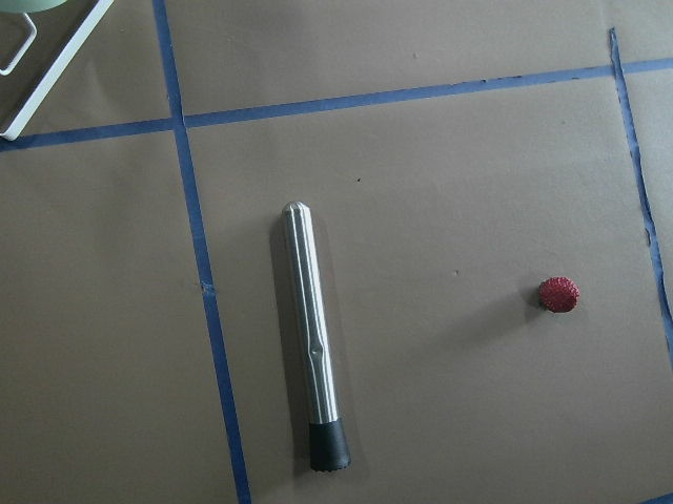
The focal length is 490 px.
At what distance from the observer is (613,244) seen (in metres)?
0.444

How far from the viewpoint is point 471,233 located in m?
0.423

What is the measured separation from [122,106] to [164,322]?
17.2cm

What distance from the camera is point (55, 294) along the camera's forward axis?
0.366 m

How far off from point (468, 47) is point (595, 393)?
327 mm

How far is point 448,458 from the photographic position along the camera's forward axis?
407 mm

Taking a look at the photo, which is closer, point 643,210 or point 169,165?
point 169,165

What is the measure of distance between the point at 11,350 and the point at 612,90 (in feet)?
1.814

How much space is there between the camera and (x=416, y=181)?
0.418 meters

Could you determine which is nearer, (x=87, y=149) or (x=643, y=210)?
(x=87, y=149)

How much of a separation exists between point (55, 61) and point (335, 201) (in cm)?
23.8

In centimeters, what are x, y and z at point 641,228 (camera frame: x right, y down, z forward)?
(28.1, -2.4, 45.0)

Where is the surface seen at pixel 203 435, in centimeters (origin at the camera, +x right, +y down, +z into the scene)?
(-10.3, 13.9, 37.7)

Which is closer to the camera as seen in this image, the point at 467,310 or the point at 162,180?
the point at 162,180

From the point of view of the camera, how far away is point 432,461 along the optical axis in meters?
0.405

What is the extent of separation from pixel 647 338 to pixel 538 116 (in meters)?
0.225

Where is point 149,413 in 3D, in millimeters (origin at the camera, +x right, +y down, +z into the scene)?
(-142, 120, 371)

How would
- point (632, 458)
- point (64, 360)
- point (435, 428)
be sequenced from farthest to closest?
point (632, 458), point (435, 428), point (64, 360)

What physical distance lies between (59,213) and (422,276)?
0.290m

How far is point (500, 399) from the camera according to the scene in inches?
16.43

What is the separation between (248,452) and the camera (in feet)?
1.252

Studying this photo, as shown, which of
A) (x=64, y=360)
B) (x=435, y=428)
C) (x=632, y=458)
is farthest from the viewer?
(x=632, y=458)

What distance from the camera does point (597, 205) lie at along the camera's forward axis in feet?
1.457
